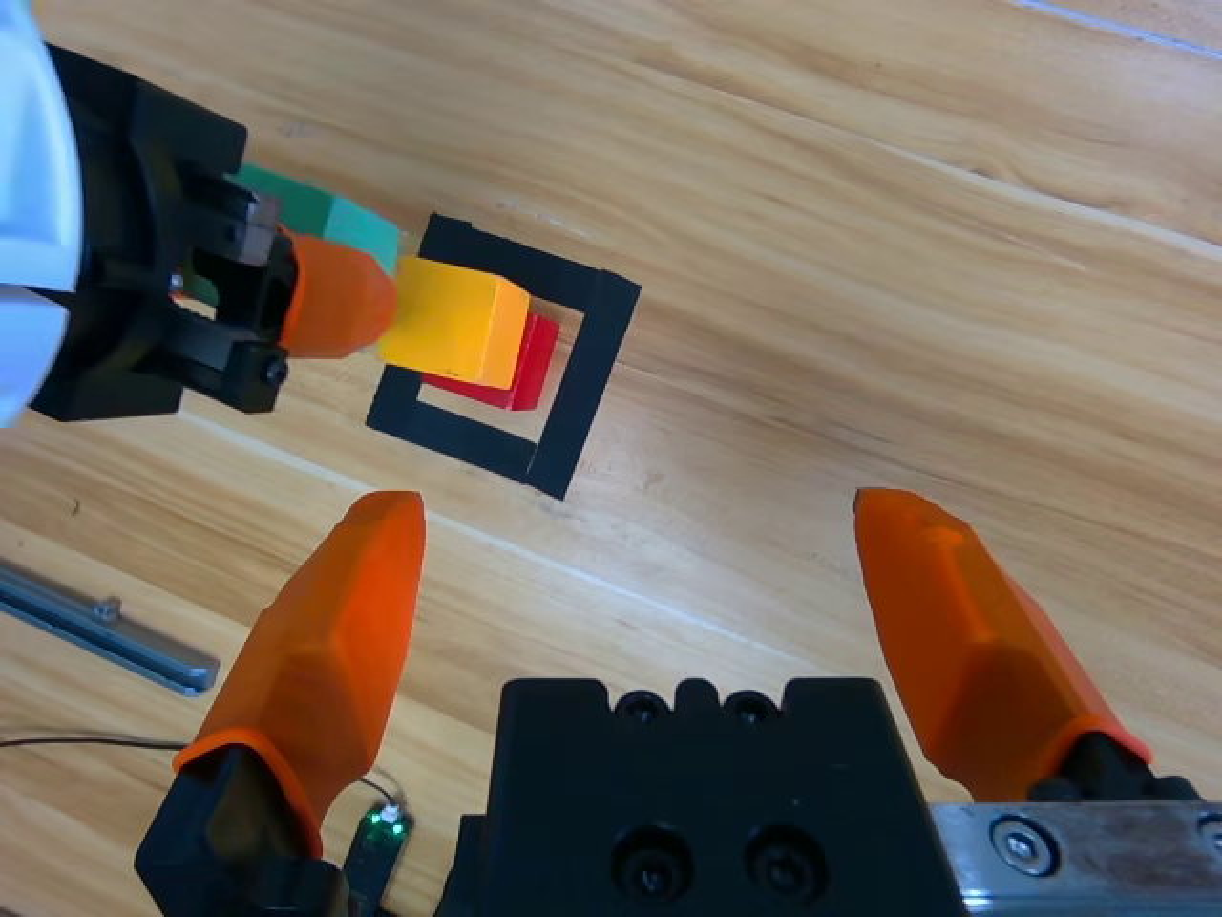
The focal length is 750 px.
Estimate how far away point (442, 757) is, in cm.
36.4
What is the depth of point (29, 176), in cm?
9.9
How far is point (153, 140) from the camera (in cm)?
13.8
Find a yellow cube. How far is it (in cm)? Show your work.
Pixel: (461, 316)
Opposite edges: (442, 374), (467, 268)
Apparent size = sqrt((467 - 442)^2 + (374 - 268)^2) = 109 px
True size: about 3.8 cm
Depth = focal length * true size / apparent size = 750 * 3.8 / 109 = 26.1 cm
